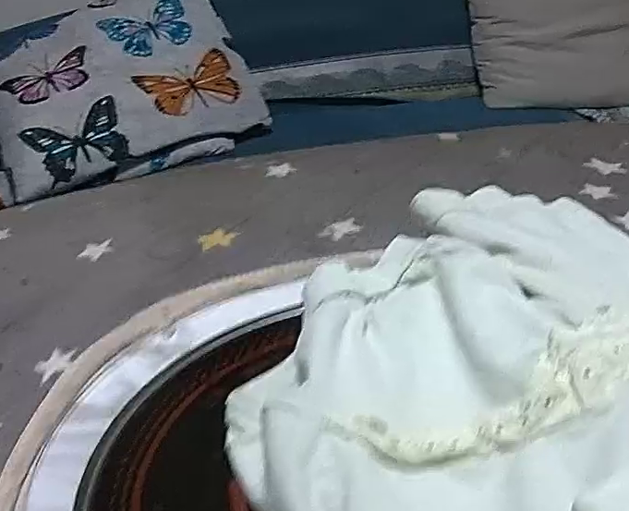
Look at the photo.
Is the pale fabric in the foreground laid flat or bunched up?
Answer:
Bunched up
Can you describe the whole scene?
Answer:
A pale piece of fabric with a lacy trim lies over a dark, round object with a light rim. Behind it is a grey cover patterned with stars, with a butterfly-print cushion on the left and a plain beige cushion on the right.
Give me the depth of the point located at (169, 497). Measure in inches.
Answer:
9.7 in.
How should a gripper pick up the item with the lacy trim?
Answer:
Gently pinch a raised fold, avoiding the lace
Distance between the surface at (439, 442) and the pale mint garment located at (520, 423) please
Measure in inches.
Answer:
1.2 in.
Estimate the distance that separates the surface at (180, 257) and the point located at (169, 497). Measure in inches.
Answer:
7.3 in.
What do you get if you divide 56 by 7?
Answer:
Dividing 56 by 7 gives 8.
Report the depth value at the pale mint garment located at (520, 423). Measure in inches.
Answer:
8.8 in.
